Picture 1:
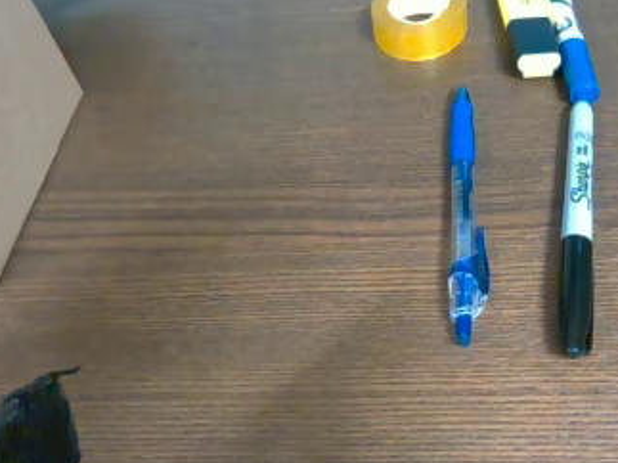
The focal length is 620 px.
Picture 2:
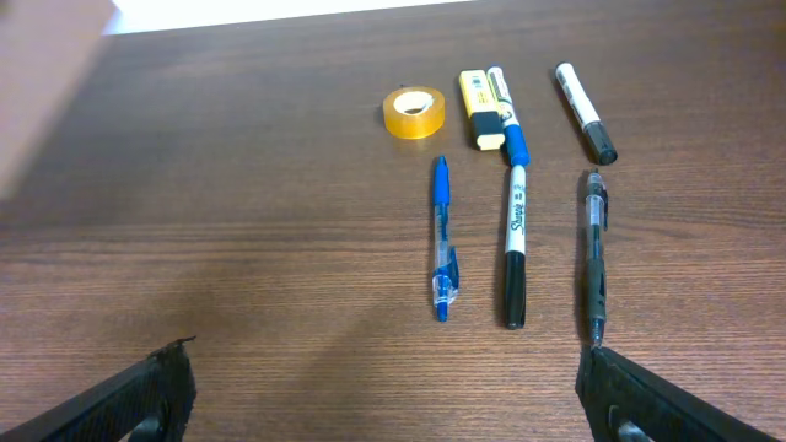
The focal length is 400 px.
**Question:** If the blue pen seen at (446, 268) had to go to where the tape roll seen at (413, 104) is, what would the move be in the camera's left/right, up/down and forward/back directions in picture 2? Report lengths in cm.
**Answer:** 1.4 left, 13.2 up and 10.8 forward

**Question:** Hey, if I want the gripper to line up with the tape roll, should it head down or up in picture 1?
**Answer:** up

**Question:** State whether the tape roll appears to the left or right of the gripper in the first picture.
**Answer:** right

